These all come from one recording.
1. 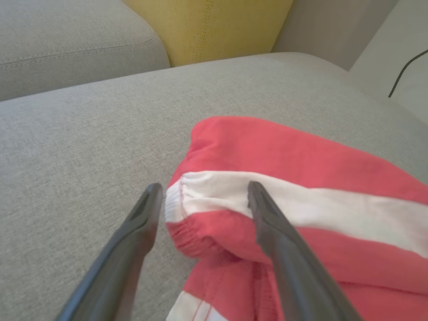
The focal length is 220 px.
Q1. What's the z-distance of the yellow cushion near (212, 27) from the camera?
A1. 45.5 cm

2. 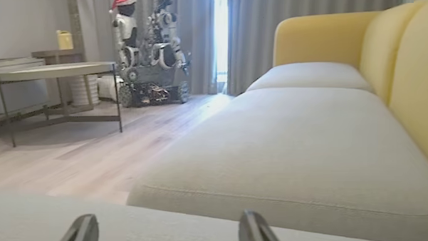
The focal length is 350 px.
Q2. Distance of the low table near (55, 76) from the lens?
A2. 210.4 cm

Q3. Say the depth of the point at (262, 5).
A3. 369.8 cm

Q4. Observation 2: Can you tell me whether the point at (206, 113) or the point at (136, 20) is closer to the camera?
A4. the point at (206, 113)

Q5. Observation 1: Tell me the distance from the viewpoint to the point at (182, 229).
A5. 10.8 cm

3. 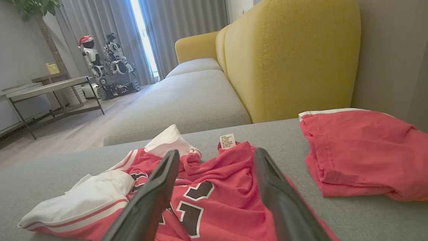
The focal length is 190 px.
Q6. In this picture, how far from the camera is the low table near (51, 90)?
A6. 183.4 cm

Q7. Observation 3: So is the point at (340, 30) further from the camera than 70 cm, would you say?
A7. no

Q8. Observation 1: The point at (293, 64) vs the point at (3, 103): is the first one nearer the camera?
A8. no

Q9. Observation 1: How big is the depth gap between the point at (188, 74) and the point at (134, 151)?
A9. 12.3 cm

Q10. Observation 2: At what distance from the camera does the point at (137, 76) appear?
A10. 349.5 cm

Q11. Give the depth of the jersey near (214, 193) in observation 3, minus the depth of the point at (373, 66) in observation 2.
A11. -168.5 cm

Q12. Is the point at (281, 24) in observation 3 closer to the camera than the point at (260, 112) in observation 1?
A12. no

